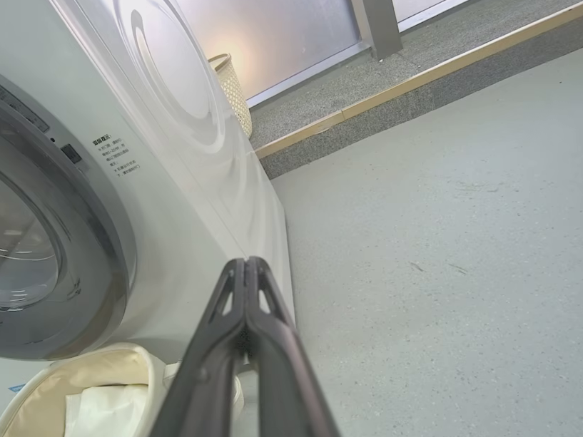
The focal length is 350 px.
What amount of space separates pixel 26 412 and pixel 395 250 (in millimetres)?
742

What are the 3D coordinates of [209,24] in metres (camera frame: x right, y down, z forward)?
(-0.269, -0.638, 1.124)

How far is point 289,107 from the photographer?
1223mm

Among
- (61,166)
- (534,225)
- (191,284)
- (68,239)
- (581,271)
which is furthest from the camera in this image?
(534,225)

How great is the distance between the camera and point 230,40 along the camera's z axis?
117.0 cm

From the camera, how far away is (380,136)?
112.3 centimetres

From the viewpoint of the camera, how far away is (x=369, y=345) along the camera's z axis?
615mm

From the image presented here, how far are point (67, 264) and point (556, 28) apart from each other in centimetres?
129.6

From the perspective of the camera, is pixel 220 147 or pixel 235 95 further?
pixel 235 95

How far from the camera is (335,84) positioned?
120.4 cm

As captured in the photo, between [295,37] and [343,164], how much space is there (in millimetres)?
492

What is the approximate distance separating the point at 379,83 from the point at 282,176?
406 millimetres

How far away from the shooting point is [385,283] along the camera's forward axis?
703 mm

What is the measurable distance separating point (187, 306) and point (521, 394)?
468mm

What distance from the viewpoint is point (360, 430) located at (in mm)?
517

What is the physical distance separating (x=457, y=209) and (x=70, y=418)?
2.779 feet

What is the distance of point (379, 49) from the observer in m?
1.171

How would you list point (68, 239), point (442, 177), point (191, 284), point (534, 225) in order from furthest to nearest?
point (442, 177) > point (534, 225) > point (191, 284) > point (68, 239)

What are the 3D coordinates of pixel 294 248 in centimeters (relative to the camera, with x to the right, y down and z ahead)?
(0.4, 7.5, 87.6)

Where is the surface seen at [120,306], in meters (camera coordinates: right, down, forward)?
(-0.222, 0.116, 0.435)

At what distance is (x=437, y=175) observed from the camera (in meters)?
0.891

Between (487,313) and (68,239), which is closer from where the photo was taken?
(68,239)

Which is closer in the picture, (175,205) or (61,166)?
(61,166)
